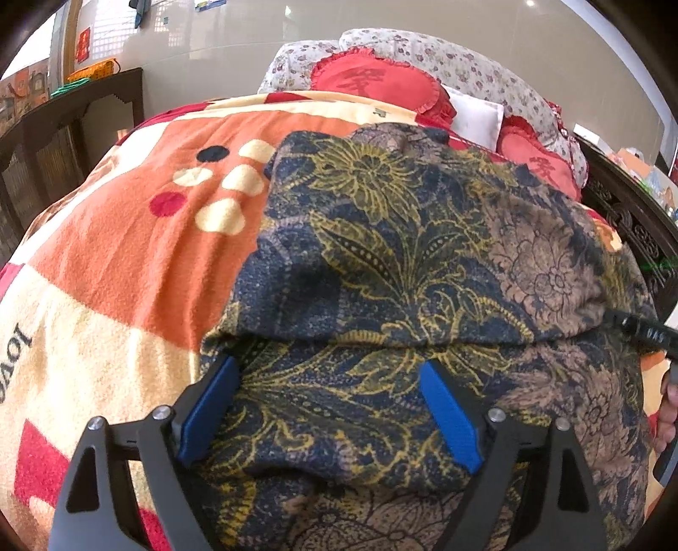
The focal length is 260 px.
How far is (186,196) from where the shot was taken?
0.536 feet

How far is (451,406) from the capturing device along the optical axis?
78mm

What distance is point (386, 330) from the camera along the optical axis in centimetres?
11.8

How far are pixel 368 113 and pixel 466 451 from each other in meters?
0.338

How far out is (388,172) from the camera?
0.537 feet

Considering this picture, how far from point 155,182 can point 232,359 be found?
0.172 metres

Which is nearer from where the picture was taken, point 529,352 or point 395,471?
point 395,471

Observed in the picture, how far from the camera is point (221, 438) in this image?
0.271 feet

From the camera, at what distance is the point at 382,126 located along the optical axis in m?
0.194

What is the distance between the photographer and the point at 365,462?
0.240ft

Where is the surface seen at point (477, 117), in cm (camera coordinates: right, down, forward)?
(44.1, -50.7, 54.7)

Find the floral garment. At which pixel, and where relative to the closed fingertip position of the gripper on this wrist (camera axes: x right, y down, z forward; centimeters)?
[424, 263], offset (5.5, -4.9, 1.0)

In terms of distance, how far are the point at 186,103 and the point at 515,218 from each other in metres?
1.574

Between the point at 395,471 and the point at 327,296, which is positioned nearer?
the point at 395,471

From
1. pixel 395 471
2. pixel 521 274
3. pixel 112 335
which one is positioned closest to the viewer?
pixel 395 471

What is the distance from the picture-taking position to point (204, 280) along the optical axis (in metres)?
0.129

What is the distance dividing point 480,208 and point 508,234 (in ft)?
0.103

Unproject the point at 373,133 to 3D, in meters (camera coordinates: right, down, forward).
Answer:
(0.039, -0.133, 0.190)
